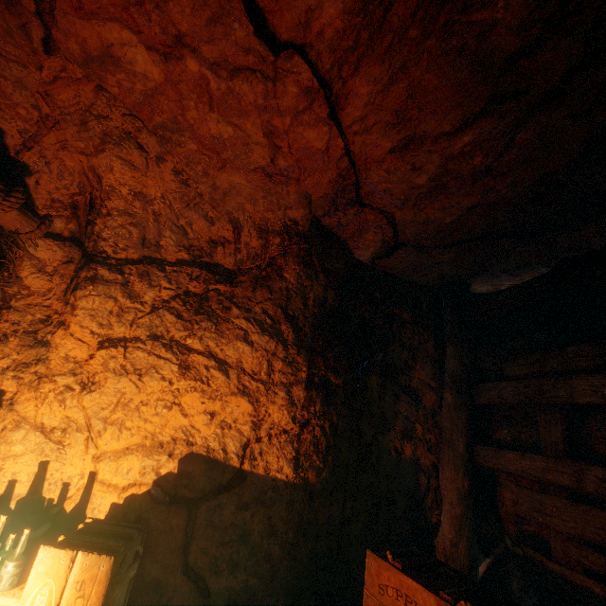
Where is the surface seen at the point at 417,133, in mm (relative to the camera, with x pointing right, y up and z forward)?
(877, 1306, 2328)

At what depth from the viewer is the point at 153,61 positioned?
2229mm

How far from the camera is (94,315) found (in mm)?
3338

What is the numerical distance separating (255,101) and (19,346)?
3517 mm

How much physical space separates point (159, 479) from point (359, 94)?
4.11m

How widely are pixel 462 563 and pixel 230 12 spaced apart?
5.14m

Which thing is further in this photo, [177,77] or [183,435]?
[183,435]

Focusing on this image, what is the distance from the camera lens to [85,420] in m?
3.35

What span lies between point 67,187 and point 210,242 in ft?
5.22

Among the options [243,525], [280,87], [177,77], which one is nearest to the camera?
[280,87]

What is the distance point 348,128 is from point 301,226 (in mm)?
1384

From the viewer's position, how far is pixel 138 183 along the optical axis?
3.12 metres

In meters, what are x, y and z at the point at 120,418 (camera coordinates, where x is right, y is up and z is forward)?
(-2.07, -1.32, 3.44)

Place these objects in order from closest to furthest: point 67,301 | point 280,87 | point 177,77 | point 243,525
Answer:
point 280,87 → point 177,77 → point 243,525 → point 67,301

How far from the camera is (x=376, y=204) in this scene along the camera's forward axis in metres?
3.20

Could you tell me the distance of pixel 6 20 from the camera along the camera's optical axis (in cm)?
208

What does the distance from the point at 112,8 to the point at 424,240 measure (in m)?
3.33

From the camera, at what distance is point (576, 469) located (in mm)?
2514

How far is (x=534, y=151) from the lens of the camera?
2.33 m

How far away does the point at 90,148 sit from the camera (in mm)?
2832

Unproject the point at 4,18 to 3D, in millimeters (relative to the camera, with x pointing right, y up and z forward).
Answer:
(-2035, 1939, 2064)

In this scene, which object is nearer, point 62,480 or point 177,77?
point 177,77
